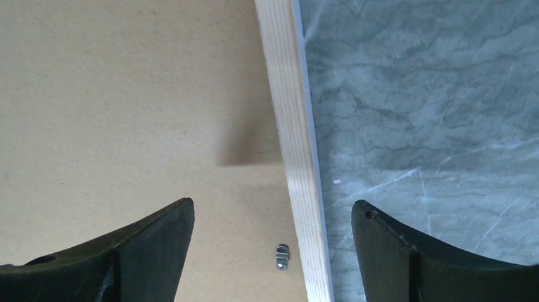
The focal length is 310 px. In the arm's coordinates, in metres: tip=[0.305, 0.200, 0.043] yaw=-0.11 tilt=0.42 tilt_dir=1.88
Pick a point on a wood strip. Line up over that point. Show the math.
Wood strip: pixel (279, 17)
Where the gripper would land: (285, 172)
Error right in the picture: about 0.000 m
Error up in the picture: about 0.081 m
Picture right, in the arm's axes = (cos(yaw), sin(yaw)) = (cos(-0.11), sin(-0.11)) = (0.994, -0.110)
Picture up, in the arm's axes = (-sin(yaw), cos(yaw)) = (0.110, 0.994)
Move = error right * picture right + error up * picture up = 0.000 * (0.994, -0.110) + 0.081 * (0.110, 0.994) = (0.009, 0.081) m
Target = tip + move = (0.305, 0.200) + (0.009, 0.081) = (0.314, 0.281) m
Length of the move = sqrt(0.009^2 + 0.081^2) = 0.081 m
Lined up before moving (within 0.02 m)? 0.081 >= 0.02, so no
